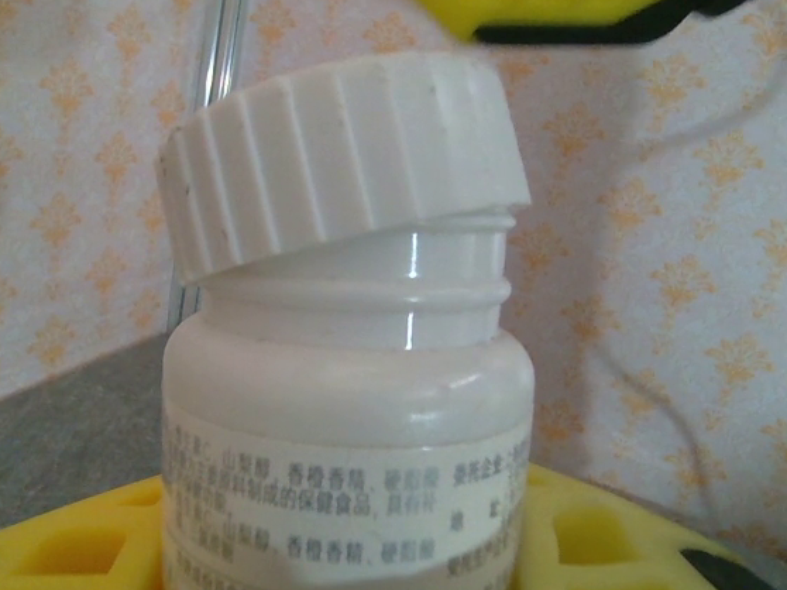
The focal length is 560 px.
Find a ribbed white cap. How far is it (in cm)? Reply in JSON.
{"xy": [319, 154], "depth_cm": 5.9}
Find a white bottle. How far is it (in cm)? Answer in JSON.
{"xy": [347, 390], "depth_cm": 5.8}
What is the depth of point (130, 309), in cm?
66.6
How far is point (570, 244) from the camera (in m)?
0.580
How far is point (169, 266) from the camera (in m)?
0.719
